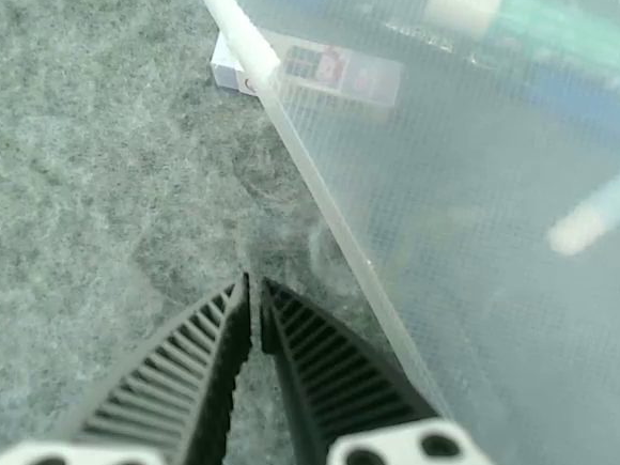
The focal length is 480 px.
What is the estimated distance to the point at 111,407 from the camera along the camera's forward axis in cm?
8.0

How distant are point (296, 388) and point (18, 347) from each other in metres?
0.123

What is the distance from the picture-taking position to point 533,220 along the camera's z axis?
6.28 inches

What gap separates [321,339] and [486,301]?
73 mm

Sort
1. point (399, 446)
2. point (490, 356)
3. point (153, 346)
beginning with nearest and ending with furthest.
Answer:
point (399, 446) → point (153, 346) → point (490, 356)

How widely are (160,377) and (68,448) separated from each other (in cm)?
2.2

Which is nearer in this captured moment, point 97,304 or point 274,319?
point 274,319

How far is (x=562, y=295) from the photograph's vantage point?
0.154 m

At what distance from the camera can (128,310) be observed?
6.53 inches

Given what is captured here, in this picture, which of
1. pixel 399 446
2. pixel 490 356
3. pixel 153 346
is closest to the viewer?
pixel 399 446

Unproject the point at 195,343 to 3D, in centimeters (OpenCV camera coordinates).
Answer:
(-2.5, 2.4, 10.3)

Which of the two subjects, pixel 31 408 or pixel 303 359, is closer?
pixel 303 359

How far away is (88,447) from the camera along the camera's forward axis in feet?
0.228

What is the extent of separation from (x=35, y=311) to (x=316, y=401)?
0.413 feet

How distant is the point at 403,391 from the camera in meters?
0.086

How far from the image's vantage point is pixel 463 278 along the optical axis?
0.157m

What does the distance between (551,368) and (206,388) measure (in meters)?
0.112

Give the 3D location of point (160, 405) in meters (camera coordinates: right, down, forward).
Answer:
(-0.026, 0.030, 0.083)

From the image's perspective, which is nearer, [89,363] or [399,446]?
[399,446]

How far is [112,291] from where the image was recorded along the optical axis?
0.167 metres

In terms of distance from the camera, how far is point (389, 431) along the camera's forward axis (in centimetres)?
7.4

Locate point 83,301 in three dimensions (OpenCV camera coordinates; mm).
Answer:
(-79, 24, 167)
